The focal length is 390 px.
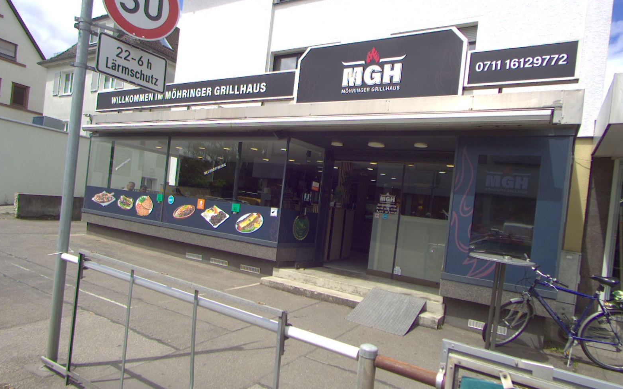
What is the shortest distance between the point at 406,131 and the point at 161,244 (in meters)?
5.99

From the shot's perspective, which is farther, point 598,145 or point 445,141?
point 598,145

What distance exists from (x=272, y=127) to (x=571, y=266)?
561 cm

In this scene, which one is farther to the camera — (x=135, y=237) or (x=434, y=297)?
(x=135, y=237)

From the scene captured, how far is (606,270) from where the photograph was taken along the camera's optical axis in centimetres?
709

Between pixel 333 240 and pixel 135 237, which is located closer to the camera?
pixel 333 240

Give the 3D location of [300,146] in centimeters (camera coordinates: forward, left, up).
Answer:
(746, 21, 87)

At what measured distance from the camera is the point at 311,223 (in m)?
7.82

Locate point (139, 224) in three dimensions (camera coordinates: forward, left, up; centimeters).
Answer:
(909, 403, -67)

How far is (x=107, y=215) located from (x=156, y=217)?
1.95 m

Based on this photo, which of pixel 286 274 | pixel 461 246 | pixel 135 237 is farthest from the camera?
pixel 135 237

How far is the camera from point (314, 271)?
23.5ft

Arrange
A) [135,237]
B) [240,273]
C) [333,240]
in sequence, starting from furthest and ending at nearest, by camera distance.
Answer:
[135,237]
[333,240]
[240,273]

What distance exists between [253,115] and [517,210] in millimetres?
4768

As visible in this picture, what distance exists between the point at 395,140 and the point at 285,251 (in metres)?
2.73

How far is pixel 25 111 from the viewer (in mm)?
27784

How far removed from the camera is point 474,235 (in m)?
5.45

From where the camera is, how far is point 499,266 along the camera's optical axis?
4.84 metres

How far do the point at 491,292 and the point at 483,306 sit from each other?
0.26 meters

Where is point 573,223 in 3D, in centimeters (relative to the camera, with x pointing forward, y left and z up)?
(712, -472, -50)

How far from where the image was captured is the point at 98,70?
3078 millimetres

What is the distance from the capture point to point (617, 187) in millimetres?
7155

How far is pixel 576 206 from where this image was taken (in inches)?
283
